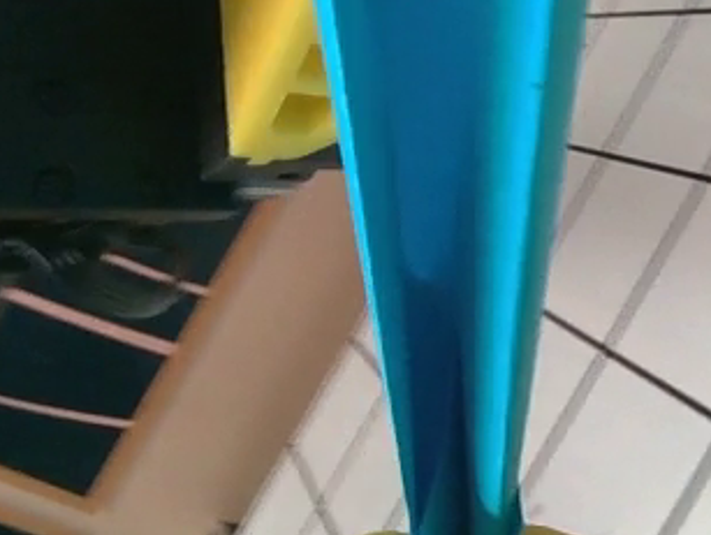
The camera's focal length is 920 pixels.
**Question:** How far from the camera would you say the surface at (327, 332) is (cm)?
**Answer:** 78.1

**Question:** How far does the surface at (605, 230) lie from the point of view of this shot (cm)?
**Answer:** 50.1

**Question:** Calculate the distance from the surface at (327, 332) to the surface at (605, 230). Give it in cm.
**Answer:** 33.2

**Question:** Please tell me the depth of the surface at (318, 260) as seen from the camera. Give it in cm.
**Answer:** 76.6

